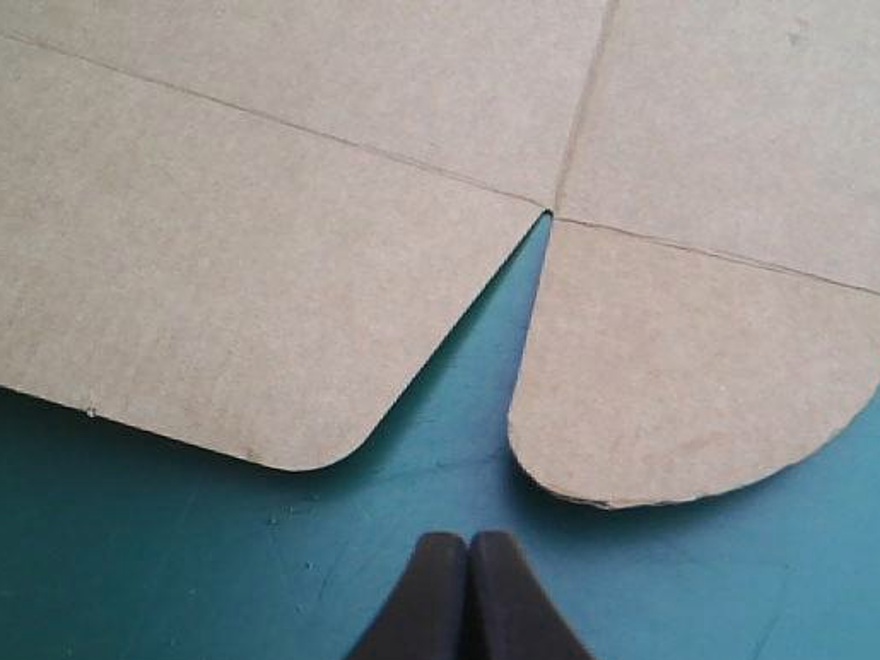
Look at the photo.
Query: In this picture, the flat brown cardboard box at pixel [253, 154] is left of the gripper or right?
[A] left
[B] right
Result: A
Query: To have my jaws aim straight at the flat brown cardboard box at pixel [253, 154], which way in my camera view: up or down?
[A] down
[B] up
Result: B
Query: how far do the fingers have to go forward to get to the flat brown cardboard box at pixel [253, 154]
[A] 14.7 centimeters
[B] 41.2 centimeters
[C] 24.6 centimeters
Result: A
